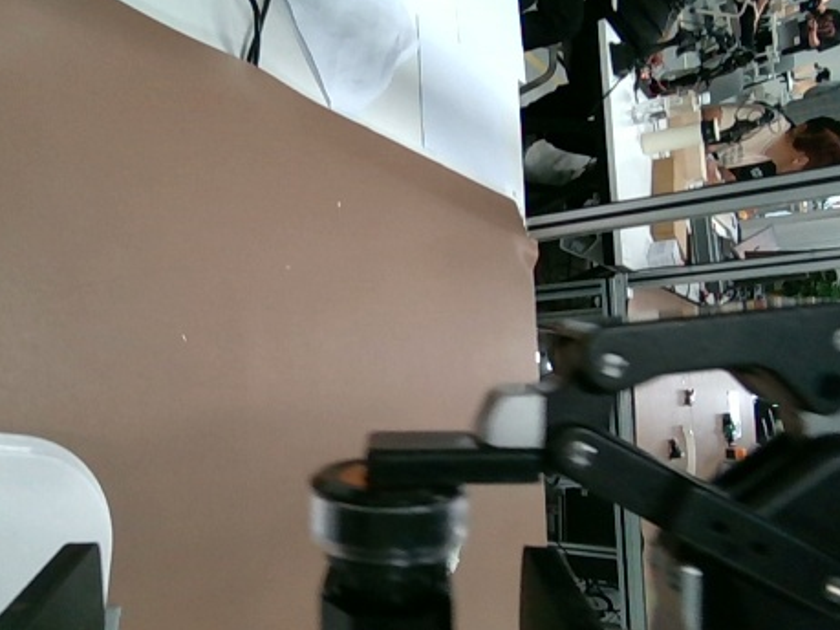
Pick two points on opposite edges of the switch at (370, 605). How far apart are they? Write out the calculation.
True span ≈ 4.1 cm
Endpoints: (321, 605), (452, 605)
Apparent span = 452 − 321 = 131 px
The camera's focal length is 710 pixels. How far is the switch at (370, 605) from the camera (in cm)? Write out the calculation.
Distance = focal length × true span ÷ apparent span = 710 × 4.1 ÷ 131 = 22.2 cm
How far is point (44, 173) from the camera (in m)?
0.534
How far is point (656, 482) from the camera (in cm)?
20.7
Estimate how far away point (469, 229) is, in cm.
112.2
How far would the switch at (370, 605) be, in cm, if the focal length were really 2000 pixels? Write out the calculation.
Distance = focal length × true span ÷ apparent span = 2000 × 4.1 ÷ 131 = 62.6 cm
